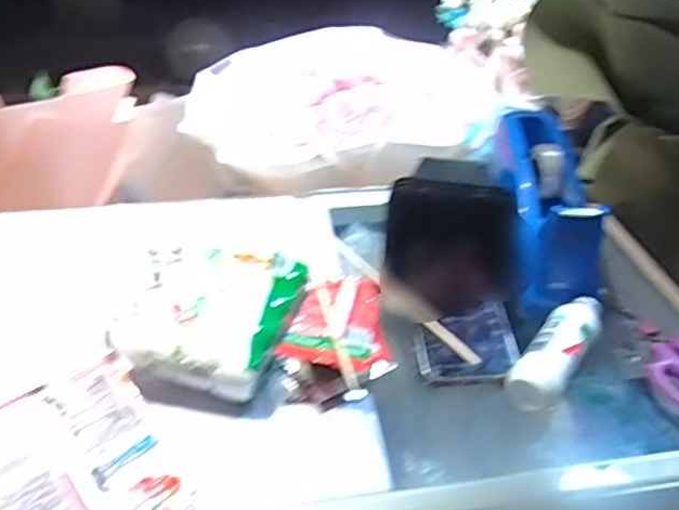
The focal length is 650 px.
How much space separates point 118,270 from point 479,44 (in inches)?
46.58

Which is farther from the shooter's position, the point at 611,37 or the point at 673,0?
the point at 611,37

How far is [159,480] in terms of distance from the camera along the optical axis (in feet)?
1.300

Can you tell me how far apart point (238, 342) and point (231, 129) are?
0.547 metres

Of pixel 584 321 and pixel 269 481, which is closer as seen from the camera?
pixel 269 481

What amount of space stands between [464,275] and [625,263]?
7.87 inches

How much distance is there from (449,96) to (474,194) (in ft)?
1.845

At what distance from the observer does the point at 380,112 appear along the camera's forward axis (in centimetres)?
95.4

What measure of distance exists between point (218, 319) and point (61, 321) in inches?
5.42

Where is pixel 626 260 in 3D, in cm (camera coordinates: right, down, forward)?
(28.1, 0.5, 61.9)

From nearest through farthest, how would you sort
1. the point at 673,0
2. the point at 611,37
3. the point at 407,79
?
1. the point at 673,0
2. the point at 611,37
3. the point at 407,79

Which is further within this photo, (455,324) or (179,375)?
(455,324)

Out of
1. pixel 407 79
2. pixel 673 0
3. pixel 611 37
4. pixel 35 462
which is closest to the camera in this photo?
pixel 35 462

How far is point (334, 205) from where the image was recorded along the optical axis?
69.5cm

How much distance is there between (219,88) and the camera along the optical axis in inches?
40.61

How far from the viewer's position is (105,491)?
1.263 ft

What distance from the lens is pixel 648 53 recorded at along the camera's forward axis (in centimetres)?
61.7

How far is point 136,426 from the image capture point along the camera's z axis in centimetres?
42.6

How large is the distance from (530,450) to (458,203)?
0.648 ft

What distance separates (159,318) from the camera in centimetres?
47.7

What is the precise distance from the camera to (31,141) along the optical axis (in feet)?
2.850

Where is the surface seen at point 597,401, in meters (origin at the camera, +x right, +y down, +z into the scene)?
(0.192, 0.109, 0.475)

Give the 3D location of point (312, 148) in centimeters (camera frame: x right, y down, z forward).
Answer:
(-3.8, -15.0, 90.8)
